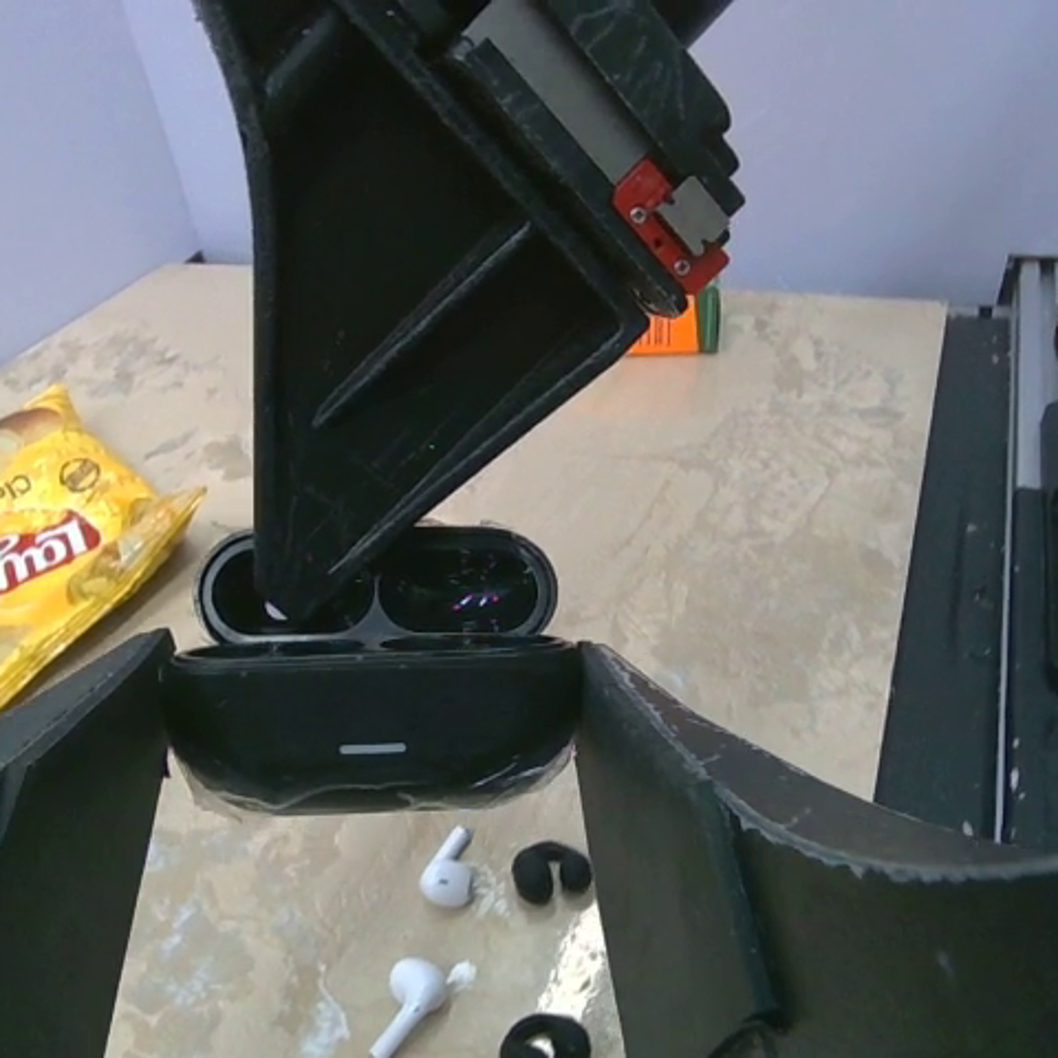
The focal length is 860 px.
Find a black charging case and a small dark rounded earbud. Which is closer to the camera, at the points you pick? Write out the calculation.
Black charging case: pixel (426, 693), depth: about 12.9 cm
Small dark rounded earbud: pixel (532, 880), depth: about 28.9 cm
Depths: 12.9 < 28.9
Closer: black charging case
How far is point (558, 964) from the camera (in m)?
0.274
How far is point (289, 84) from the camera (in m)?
0.117
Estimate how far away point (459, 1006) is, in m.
0.269
